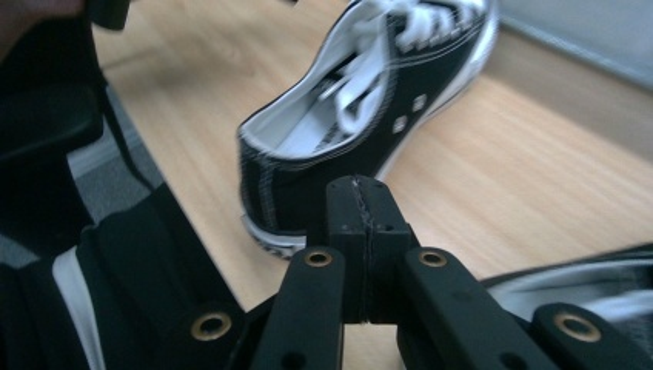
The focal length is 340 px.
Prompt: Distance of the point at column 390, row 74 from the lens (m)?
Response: 0.166

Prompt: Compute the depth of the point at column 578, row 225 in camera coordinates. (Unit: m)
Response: 0.178

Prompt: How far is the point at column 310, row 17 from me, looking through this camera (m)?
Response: 0.326

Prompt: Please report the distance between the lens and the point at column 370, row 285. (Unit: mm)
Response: 79

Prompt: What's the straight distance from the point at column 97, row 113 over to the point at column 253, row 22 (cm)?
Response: 16.7

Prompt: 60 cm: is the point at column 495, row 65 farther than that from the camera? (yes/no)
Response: no

